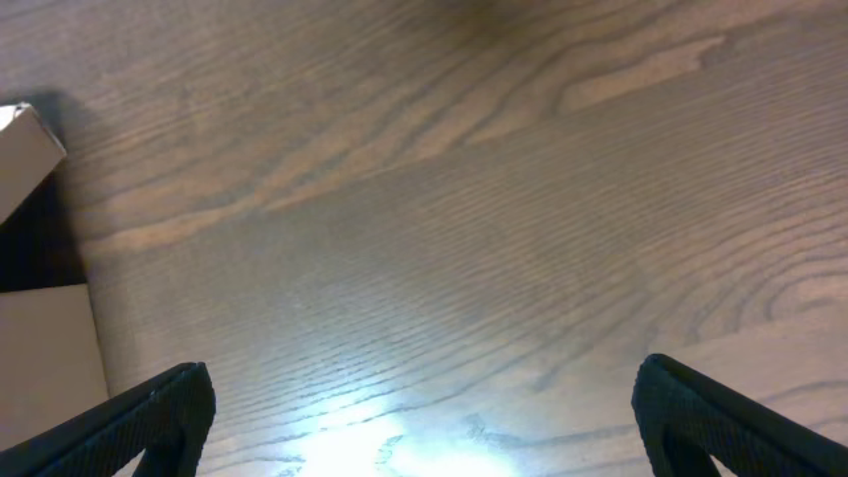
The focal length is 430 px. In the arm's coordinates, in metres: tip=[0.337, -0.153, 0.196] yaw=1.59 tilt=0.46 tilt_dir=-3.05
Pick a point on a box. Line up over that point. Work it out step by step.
Box: pixel (51, 365)
Where the gripper would land: (432, 295)
Gap right in the image ≈ -0.245 m
Gap up in the image ≈ -0.044 m
Image right, in the arm's axes = (cos(yaw), sin(yaw)) = (cos(1.59), sin(1.59)) = (-0.019, 1.000)
Image up, in the arm's axes = (-sin(yaw), cos(yaw)) = (-1.000, -0.019)
Move = gap right * image right + gap up * image up = -0.245 * (-0.019, 1.000) + (-0.044) * (-1.000, -0.019) = (0.049, -0.244) m
New position = tip + move = (0.337, -0.153) + (0.049, -0.244) = (0.386, -0.397) m
Distance to move = sqrt(0.049^2 + (-0.244)^2) = 0.249 m
Lined up before moving (within 0.02 m)? 0.249 >= 0.02, so no
